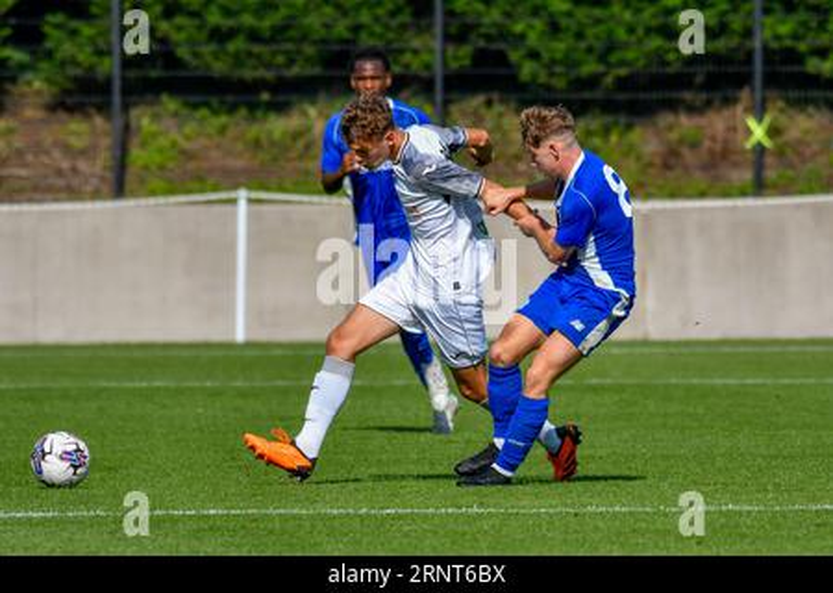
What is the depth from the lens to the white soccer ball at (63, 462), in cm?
1019.5
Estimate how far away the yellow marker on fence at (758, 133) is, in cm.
2220.3
